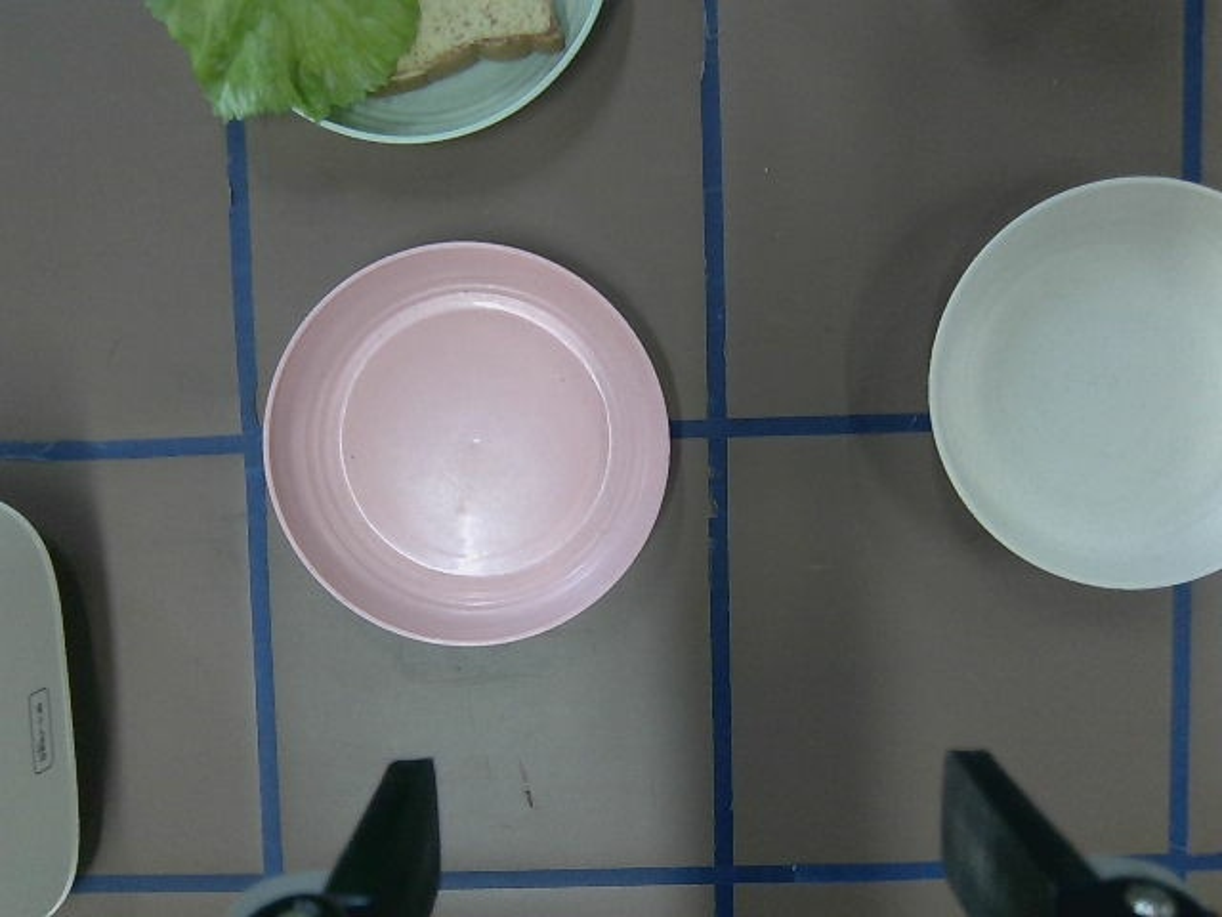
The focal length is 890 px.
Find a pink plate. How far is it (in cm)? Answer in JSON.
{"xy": [468, 440], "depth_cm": 46.4}
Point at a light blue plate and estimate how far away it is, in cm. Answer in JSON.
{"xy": [464, 104], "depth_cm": 44.5}
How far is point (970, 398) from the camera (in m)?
0.449
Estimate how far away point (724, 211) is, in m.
0.456
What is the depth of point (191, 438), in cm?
46.9
